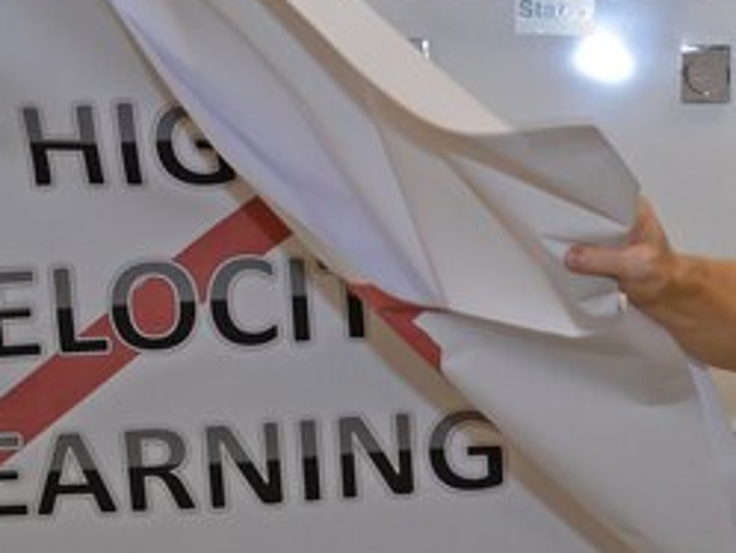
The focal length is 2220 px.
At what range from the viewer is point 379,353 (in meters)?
1.91

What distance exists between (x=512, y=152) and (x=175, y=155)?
0.31 metres

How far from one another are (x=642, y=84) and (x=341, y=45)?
1.50 metres

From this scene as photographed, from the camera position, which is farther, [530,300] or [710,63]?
[710,63]

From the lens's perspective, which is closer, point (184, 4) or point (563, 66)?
point (184, 4)

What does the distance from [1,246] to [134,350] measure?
0.47 feet

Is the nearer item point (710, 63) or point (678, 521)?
point (678, 521)

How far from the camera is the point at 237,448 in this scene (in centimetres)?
191

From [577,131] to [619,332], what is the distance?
0.62 ft

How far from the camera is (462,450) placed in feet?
6.27

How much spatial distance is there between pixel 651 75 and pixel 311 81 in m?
1.47

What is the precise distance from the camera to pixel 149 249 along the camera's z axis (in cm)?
190

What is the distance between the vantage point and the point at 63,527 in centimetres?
191

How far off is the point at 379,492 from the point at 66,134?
1.33 ft

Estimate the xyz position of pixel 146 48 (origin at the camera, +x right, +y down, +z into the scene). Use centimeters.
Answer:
(-18, -19, 182)

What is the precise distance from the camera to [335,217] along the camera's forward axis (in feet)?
5.95

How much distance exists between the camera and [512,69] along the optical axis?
318cm

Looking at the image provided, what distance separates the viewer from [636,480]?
6.00 feet

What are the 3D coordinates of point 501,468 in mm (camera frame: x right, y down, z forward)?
(115, 167, 1916)

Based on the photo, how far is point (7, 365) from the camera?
189 centimetres

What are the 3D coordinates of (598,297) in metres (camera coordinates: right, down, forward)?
(0.19, 0.02, 1.81)
